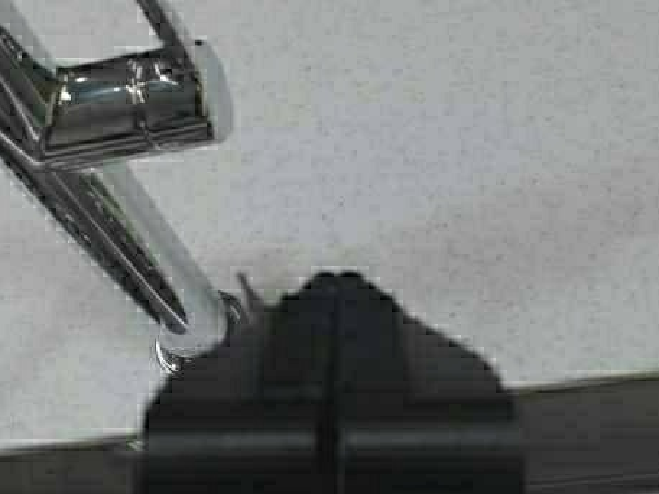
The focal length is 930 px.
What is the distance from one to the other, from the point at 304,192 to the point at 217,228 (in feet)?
0.182

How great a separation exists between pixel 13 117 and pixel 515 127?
307mm

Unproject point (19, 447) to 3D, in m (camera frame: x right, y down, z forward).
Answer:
(-0.168, 0.109, 0.510)

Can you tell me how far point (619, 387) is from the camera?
458mm

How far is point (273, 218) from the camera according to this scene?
54.8cm

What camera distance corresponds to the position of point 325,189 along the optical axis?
55.0 cm

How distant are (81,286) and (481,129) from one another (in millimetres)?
254

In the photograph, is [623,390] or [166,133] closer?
[166,133]

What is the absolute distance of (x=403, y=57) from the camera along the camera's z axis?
0.590m

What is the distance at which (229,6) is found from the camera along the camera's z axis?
2.148ft

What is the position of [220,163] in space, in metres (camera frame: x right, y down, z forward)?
(-0.067, -0.052, 0.579)

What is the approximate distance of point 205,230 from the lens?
554mm

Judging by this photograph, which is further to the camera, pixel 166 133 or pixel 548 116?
pixel 548 116

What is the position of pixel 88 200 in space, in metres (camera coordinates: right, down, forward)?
(-0.093, -0.018, 0.365)

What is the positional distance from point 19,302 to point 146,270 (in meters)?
0.191

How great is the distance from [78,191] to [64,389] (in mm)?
196

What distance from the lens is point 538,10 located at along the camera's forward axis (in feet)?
1.914

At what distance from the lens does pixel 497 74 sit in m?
0.565

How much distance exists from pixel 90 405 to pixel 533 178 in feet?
0.903

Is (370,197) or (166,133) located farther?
(370,197)

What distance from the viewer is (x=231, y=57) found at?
0.625 metres
